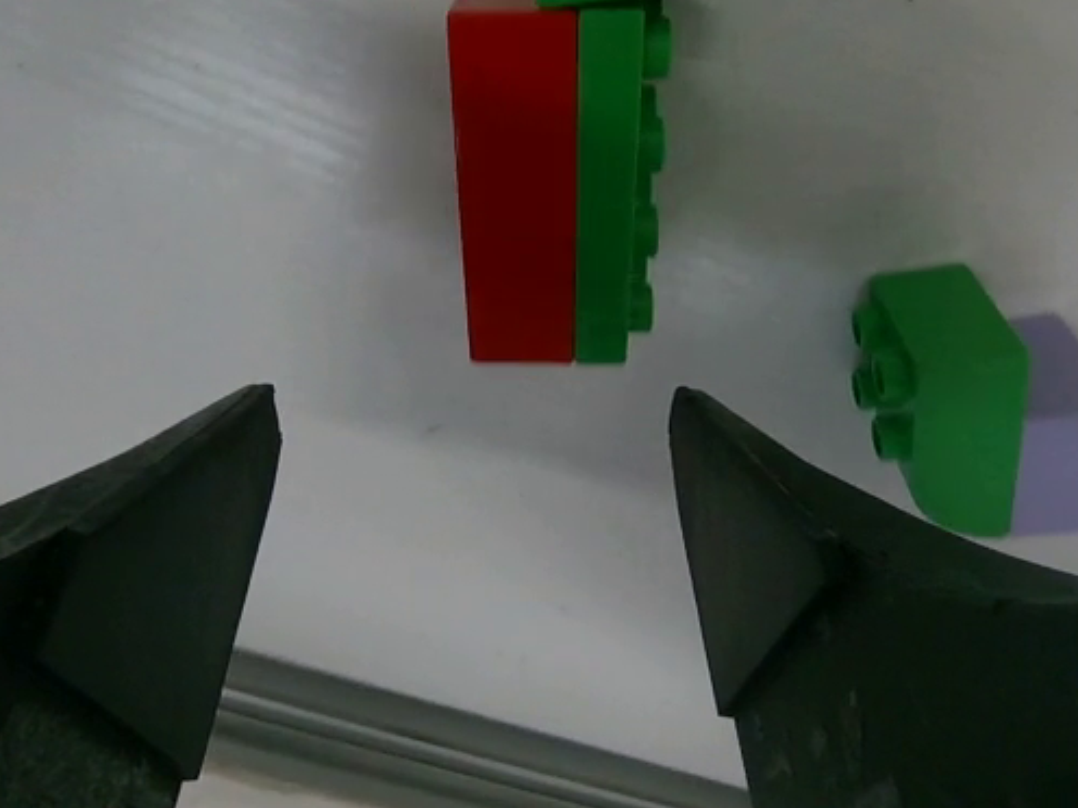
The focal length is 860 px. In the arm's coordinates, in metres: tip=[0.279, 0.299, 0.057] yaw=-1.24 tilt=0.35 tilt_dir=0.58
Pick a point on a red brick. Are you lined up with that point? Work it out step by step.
Red brick: pixel (511, 166)
Where the gripper would land: (477, 372)
Offset right in the image: about 0.006 m
Offset up in the image: about 0.042 m
Image right, in the arm's axes = (cos(yaw), sin(yaw)) = (cos(-1.24), sin(-1.24)) = (0.325, -0.946)
Image up, in the arm's axes = (-sin(yaw), cos(yaw)) = (0.946, 0.325)
Move = offset right * image right + offset up * image up = 0.006 * (0.325, -0.946) + 0.042 * (0.946, 0.325) = (0.042, 0.008) m
New position = tip + move = (0.279, 0.299) + (0.042, 0.008) = (0.321, 0.307) m
Distance to move = sqrt(0.042^2 + 0.008^2) = 0.043 m
Lined up (within 0.02 m)? 0.043 >= 0.02, so no
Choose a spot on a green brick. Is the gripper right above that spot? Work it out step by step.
Green brick: pixel (616, 155)
Where the gripper would land: (477, 372)
Offset right in the image: about 0.023 m
Offset up in the image: about 0.044 m
Image right, in the arm's axes = (cos(yaw), sin(yaw)) = (cos(-1.24), sin(-1.24)) = (0.325, -0.946)
Image up, in the arm's axes = (-sin(yaw), cos(yaw)) = (0.946, 0.325)
Move = offset right * image right + offset up * image up = 0.023 * (0.325, -0.946) + 0.044 * (0.946, 0.325) = (0.049, -0.007) m
New position = tip + move = (0.279, 0.299) + (0.049, -0.007) = (0.328, 0.292) m
Distance to move = sqrt(0.049^2 + (-0.007)^2) = 0.049 m
Lined up (within 0.02 m)? 0.049 >= 0.02, so no
